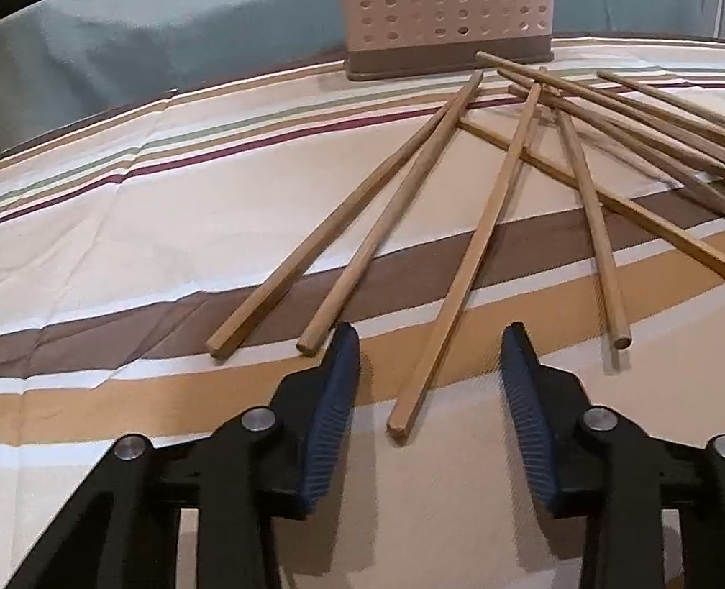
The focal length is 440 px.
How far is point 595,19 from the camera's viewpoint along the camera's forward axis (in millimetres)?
473

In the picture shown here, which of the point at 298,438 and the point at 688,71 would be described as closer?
the point at 298,438

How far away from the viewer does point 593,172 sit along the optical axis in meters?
0.188

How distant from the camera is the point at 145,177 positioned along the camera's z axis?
24.7cm

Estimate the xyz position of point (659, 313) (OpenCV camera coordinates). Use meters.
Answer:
(0.098, 0.009, 0.124)

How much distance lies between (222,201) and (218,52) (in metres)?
0.363

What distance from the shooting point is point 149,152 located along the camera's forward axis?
273 mm

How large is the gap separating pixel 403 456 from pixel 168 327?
9.6 centimetres

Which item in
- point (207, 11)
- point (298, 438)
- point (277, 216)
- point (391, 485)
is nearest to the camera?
point (298, 438)

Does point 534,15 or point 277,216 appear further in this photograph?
point 534,15

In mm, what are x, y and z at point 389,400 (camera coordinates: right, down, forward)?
(7, 30, 122)

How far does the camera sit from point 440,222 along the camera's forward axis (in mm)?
175

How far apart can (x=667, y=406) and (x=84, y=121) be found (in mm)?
513

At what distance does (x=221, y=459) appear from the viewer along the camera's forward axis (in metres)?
0.075

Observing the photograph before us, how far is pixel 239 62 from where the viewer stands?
47.3 cm

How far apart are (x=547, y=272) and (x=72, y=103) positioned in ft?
2.003

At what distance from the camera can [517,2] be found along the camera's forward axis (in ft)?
0.920

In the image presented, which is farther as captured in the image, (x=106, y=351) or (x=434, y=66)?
(x=434, y=66)

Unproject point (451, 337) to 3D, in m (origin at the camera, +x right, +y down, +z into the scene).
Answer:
(0.027, 0.014, 0.134)

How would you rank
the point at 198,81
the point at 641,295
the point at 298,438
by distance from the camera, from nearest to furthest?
the point at 298,438, the point at 641,295, the point at 198,81

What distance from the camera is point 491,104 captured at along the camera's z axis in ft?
0.841

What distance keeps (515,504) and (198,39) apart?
1.802ft

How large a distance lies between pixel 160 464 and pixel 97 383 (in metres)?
0.079
